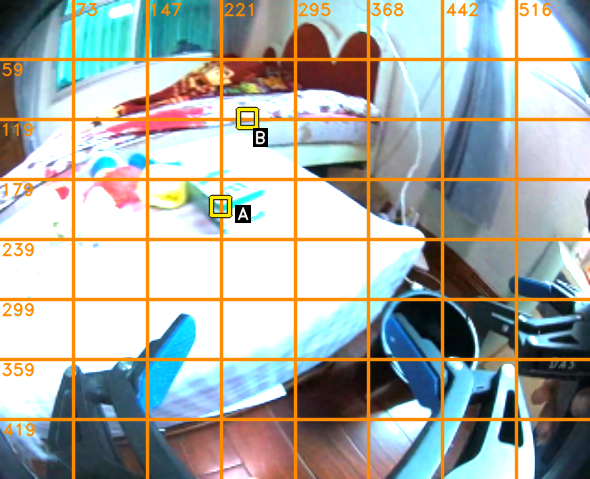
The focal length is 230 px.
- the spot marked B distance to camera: 59.6 cm.
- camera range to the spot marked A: 20.0 cm.
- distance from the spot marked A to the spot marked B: 54.1 cm.
